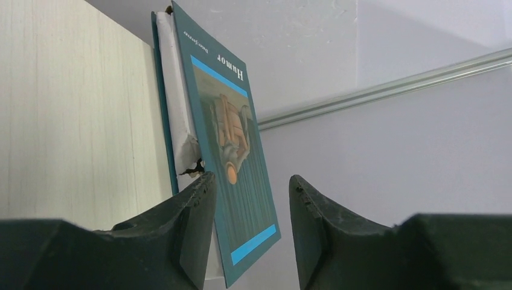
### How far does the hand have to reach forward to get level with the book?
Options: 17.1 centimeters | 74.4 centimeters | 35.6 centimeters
17.1 centimeters

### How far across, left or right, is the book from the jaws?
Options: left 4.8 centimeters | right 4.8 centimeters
left 4.8 centimeters

